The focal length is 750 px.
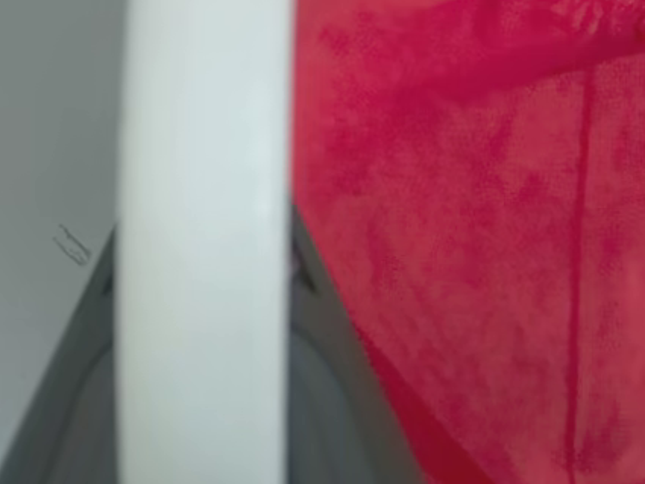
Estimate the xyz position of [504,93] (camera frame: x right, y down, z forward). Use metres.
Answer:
(0.033, -0.028, 0.142)

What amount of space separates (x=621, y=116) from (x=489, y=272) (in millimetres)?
36

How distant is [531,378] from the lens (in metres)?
0.13

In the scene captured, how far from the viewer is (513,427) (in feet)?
0.43

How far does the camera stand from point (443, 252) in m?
0.14

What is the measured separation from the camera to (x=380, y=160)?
5.52 inches

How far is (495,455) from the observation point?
13.1 centimetres

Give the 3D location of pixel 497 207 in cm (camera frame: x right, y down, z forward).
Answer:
(3.0, -0.7, 13.7)

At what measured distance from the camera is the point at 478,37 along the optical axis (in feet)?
0.48

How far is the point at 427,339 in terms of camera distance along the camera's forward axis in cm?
13.6

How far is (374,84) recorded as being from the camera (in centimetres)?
14.4

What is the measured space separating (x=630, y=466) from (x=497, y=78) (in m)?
0.07

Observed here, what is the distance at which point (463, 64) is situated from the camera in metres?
0.14

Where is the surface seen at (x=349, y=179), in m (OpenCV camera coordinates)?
(0.005, -0.012, 0.139)
